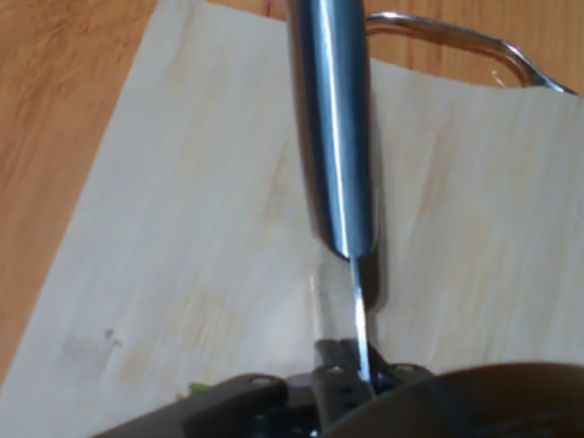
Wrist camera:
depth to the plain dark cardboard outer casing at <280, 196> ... Not visible
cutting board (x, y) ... <528, 273>
